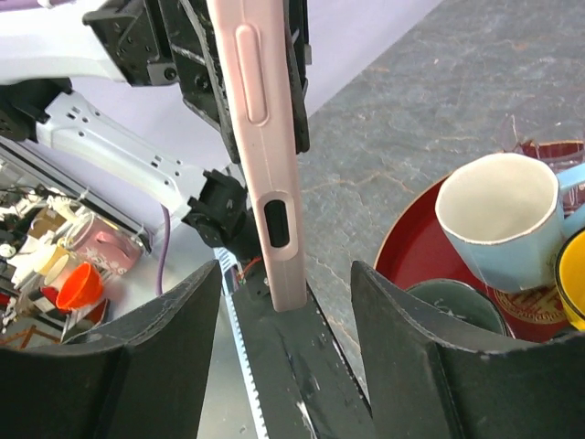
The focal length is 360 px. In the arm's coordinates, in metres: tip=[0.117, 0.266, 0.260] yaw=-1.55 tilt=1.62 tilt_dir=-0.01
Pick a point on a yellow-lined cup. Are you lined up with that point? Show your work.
Yellow-lined cup: at (571, 270)
Where the gripper would land, going straight down: (455, 413)
Gap right in the picture ≈ 0.117 m
Gap up in the picture ≈ 0.053 m
Picture right, in the arm's axes = (cos(yaw), sin(yaw)) = (cos(-1.55), sin(-1.55)) = (0.021, -1.000)
Picture up, in the arm's axes = (-sin(yaw), cos(yaw)) = (1.000, 0.021)
Move = gap right × picture right + gap up × picture up = 0.117 × (0.021, -1.000) + 0.053 × (1.000, 0.021) = (0.055, -0.116) m
Target = tip + move = (0.117, 0.266) + (0.055, -0.116) = (0.172, 0.150) m
Distance to move = √(0.055² + (-0.116)²) = 0.128 m
Lined up (within 0.02 m)? 0.128 ≥ 0.02, so no
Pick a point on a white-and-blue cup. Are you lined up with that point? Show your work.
White-and-blue cup: at (497, 224)
Where the gripper would land, going straight down: (455, 413)
Gap right in the picture ≈ 0.090 m
Gap up in the picture ≈ 0.109 m
Picture right, in the arm's axes = (cos(yaw), sin(yaw)) = (cos(-1.55), sin(-1.55)) = (0.021, -1.000)
Picture up, in the arm's axes = (-sin(yaw), cos(yaw)) = (1.000, 0.021)
Move = gap right × picture right + gap up × picture up = 0.090 × (0.021, -1.000) + 0.109 × (1.000, 0.021) = (0.111, -0.088) m
Target = tip + move = (0.117, 0.266) + (0.111, -0.088) = (0.228, 0.178) m
Distance to move = √(0.111² + (-0.088)²) = 0.142 m
Lined up (within 0.02 m)? 0.142 ≥ 0.02, so no
